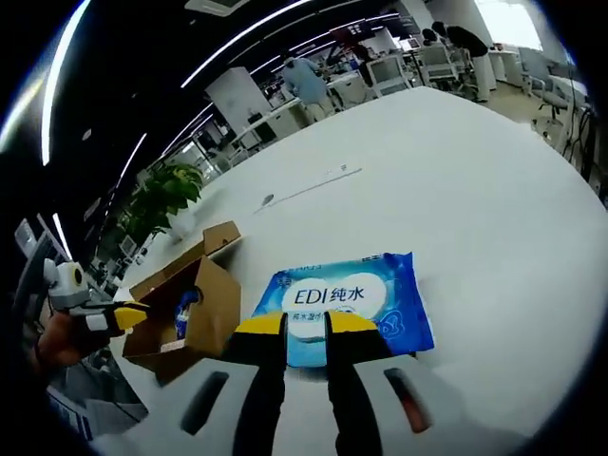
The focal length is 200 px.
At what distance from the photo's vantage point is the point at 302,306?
19.1 cm

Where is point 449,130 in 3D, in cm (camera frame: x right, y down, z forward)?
(33.4, -21.7, 33.4)

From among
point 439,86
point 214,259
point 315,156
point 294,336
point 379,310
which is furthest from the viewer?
point 439,86

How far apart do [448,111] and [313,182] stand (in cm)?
45.5

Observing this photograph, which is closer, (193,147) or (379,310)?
(379,310)

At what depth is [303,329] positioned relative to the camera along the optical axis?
0.559ft

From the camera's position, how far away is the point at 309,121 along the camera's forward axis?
10.354 ft

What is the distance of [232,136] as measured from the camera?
202.28 inches

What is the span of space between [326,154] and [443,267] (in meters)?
0.446

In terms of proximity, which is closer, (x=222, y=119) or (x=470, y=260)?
(x=470, y=260)

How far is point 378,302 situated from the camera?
0.155 metres

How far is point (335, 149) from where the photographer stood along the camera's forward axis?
1.750ft

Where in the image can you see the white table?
(475,171)

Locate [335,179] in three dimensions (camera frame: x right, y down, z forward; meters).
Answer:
(0.066, -0.098, 0.418)

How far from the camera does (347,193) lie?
1.194ft

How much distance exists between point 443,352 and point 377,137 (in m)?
0.494

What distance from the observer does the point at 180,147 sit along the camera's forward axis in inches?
199.21

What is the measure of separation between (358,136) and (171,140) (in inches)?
256.99
